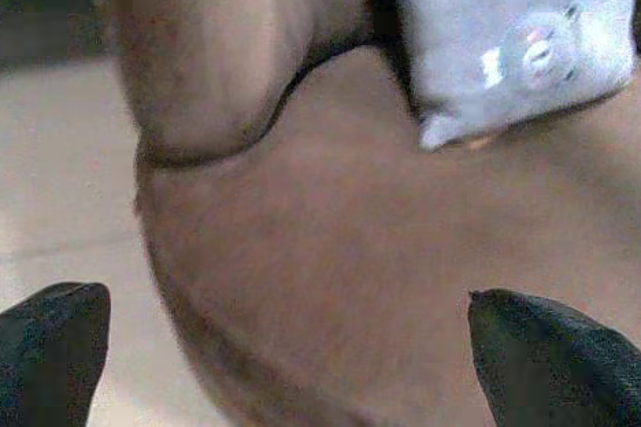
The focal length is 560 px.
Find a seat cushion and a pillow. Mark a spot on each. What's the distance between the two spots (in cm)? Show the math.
Seat cushion: at (319, 256), depth: about 46.2 cm
Pillow: at (518, 10), depth: about 47.8 cm
Offset in the image plane: about 27.6 cm
Depth offset = 47.8 - 46.2 = 1.6 cm
Distance = sqrt(offset in the image plane^2 + depth offset^2) = sqrt(27.6^2 + 1.6^2) = 27.6 cm
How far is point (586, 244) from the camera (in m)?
0.452
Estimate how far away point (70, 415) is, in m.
0.085
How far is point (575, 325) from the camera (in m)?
0.077
